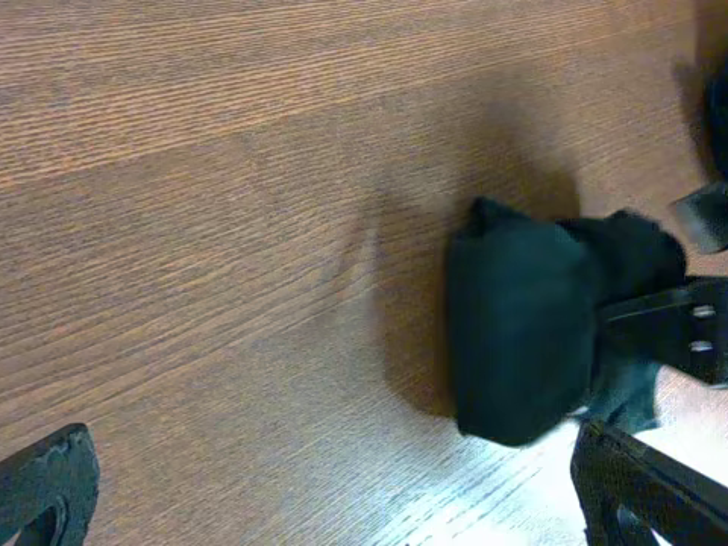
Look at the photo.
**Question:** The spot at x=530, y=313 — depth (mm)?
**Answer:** 300 millimeters

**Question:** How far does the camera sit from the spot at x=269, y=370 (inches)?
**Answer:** 9.8 inches

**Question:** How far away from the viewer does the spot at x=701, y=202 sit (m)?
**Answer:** 0.328 meters

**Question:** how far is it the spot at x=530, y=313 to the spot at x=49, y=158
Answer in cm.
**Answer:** 26.4 centimeters

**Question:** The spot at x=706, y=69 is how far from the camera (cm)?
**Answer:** 50.5 centimeters

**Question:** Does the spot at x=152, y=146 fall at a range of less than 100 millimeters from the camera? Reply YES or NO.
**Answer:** NO

